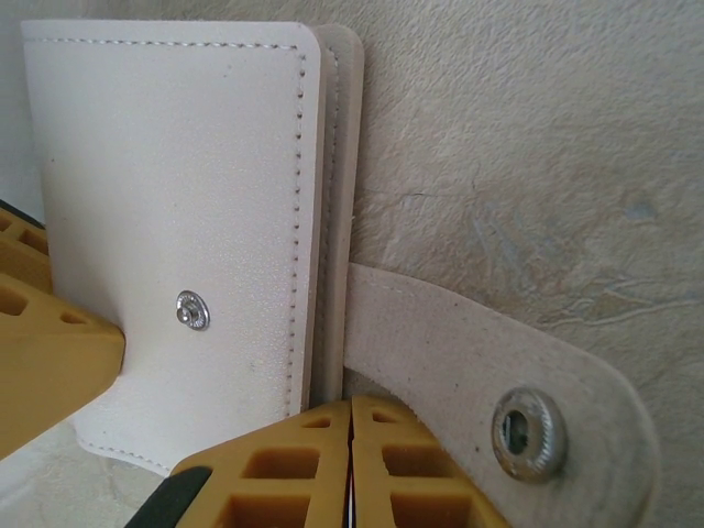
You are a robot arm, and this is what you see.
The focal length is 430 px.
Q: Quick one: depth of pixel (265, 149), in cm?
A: 7.1 cm
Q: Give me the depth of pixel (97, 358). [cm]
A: 9.7 cm
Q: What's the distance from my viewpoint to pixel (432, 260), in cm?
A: 7.7 cm
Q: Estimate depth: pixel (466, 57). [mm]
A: 67 mm
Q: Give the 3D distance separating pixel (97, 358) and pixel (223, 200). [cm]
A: 5.1 cm
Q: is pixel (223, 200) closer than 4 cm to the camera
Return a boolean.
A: false
